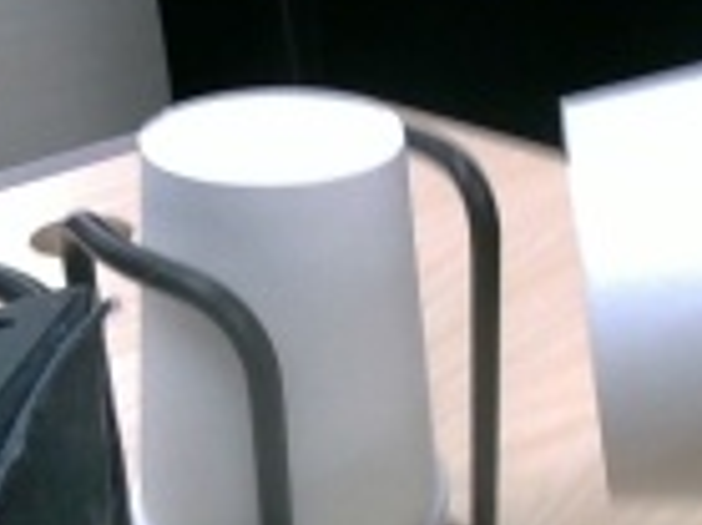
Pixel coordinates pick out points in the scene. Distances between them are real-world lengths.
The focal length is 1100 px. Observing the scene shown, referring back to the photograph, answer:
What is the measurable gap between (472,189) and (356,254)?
0.136 ft

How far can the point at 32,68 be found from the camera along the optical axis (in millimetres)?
1728

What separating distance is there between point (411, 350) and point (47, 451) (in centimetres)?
16.0

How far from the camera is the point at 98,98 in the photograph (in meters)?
1.82

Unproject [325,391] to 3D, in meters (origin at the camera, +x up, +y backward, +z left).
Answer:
(-0.026, -0.219, 0.005)

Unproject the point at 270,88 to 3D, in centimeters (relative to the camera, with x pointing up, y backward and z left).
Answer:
(26.4, -167.5, 12.3)

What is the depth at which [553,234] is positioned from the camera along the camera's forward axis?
0.54 m

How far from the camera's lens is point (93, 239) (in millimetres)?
215

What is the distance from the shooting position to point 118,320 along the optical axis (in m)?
0.46

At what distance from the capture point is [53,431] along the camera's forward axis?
0.08 metres

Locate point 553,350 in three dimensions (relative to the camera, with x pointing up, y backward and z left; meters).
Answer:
(-0.035, -0.431, -0.079)

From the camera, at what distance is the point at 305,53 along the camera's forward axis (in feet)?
5.48

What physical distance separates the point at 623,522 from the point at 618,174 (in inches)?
8.95

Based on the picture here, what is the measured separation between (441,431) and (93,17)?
1526 mm

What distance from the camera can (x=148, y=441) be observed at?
239 mm

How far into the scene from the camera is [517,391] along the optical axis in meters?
0.41
